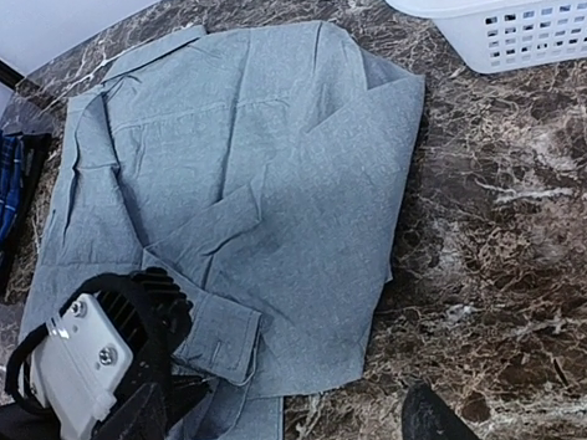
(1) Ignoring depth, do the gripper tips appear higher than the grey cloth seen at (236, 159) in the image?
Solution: No.
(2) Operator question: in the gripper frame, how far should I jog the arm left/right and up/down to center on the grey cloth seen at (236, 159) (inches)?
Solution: To line the gripper up with the grey cloth seen at (236, 159) in its own frame, it should move 1.5 inches left and 1.5 inches down.
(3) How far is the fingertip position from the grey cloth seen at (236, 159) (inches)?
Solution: About 10.1 inches from the grey cloth seen at (236, 159).
